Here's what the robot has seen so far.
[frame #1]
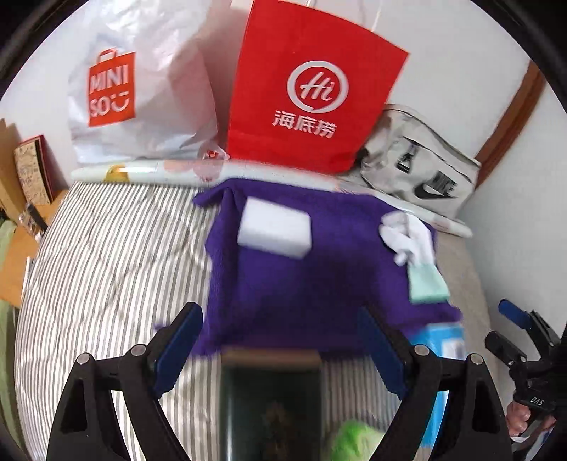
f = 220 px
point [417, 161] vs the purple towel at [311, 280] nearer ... purple towel at [311, 280]
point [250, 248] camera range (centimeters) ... 25.5
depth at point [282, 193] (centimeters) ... 28.4
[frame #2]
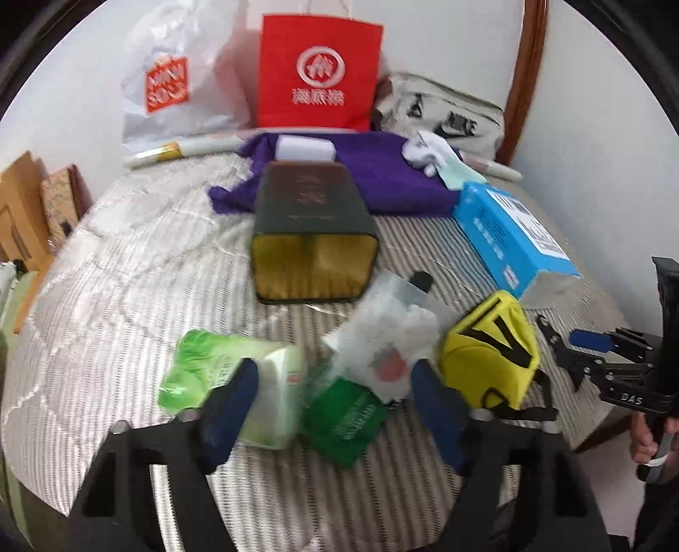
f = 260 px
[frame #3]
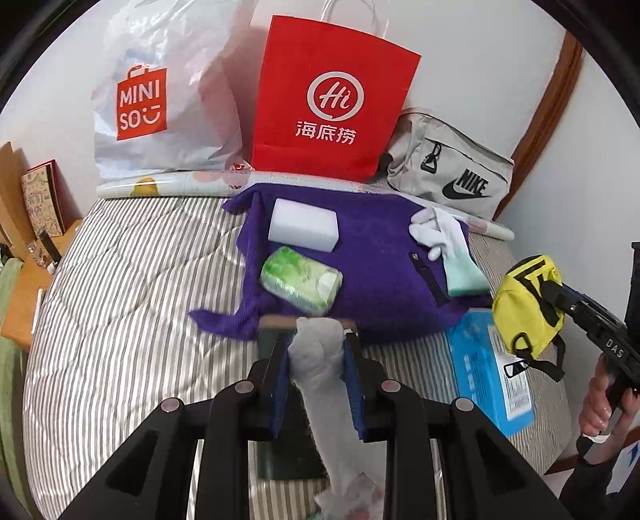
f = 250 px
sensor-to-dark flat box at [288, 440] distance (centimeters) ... 12.9
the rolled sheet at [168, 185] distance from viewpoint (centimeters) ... 28.8
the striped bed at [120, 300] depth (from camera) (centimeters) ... 20.8
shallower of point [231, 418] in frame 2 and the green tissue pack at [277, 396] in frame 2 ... point [231, 418] in frame 2
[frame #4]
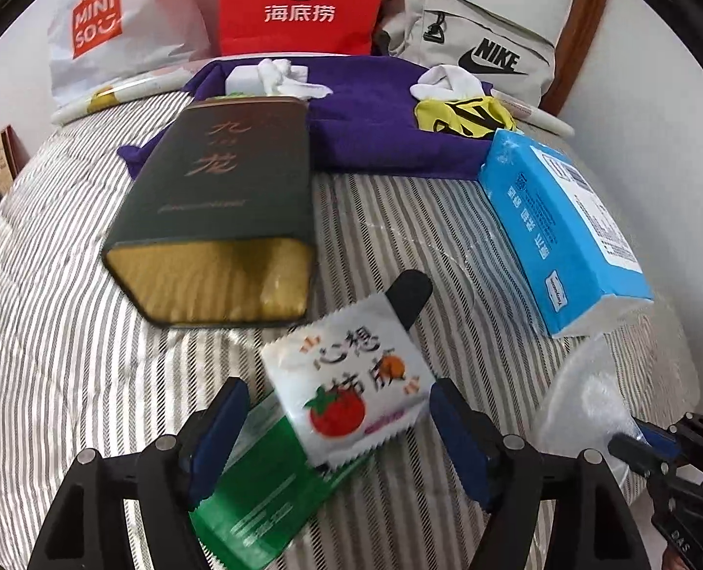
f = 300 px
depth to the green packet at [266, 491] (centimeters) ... 9.3
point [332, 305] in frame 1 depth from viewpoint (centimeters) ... 24.6
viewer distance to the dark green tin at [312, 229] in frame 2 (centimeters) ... 14.6
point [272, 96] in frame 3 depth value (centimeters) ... 28.3
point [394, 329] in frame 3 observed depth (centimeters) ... 23.6
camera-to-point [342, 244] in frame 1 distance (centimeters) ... 30.0
